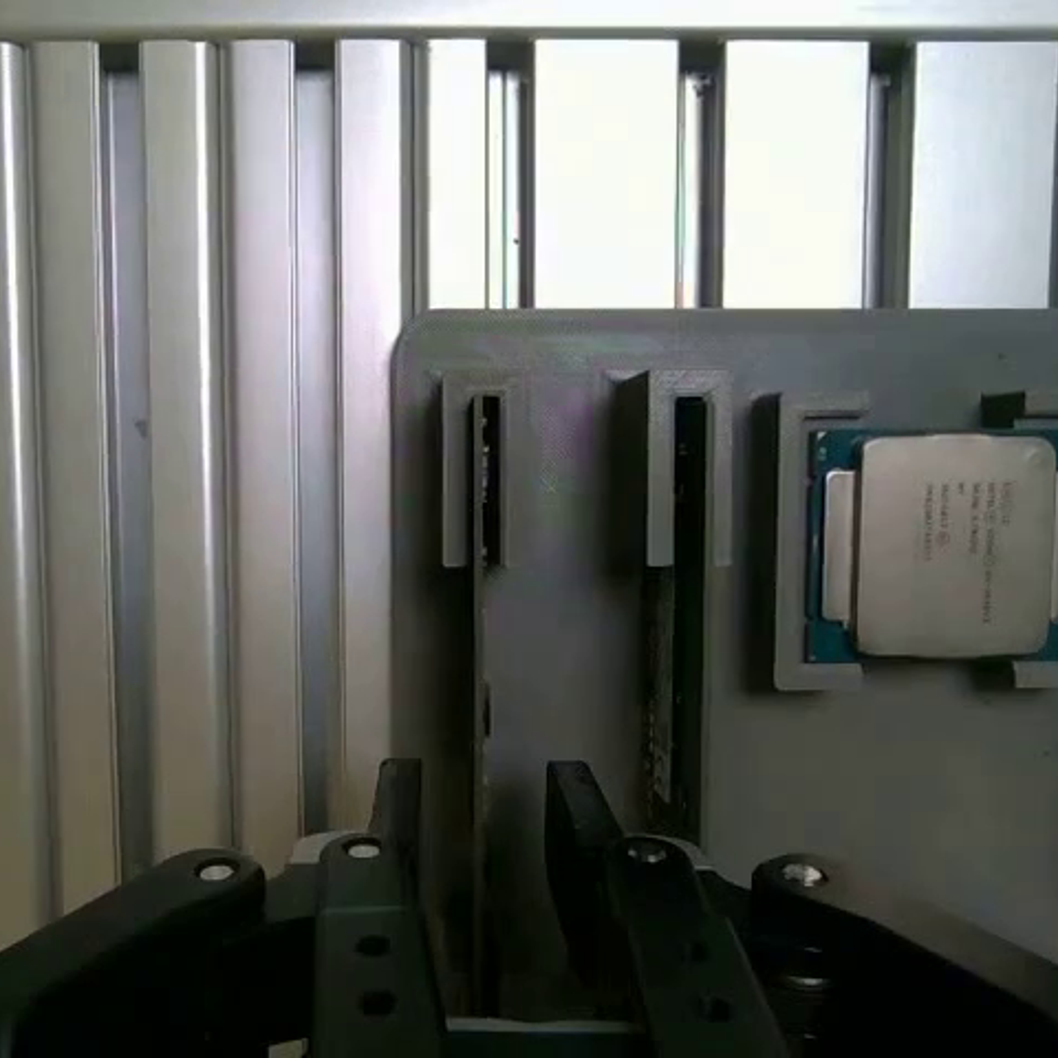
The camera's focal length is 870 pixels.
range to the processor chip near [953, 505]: 6.4 inches.
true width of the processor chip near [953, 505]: 1.5 inches.
